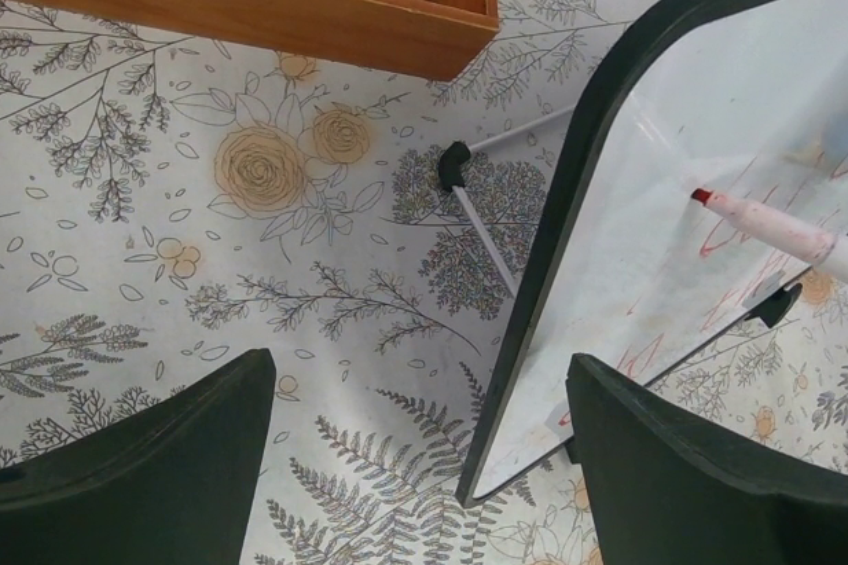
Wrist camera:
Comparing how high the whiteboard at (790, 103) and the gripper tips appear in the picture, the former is higher.
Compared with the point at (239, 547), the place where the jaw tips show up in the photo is higher.
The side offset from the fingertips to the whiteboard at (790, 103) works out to 9 cm to the right.
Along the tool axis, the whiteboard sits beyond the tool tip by 4 cm.
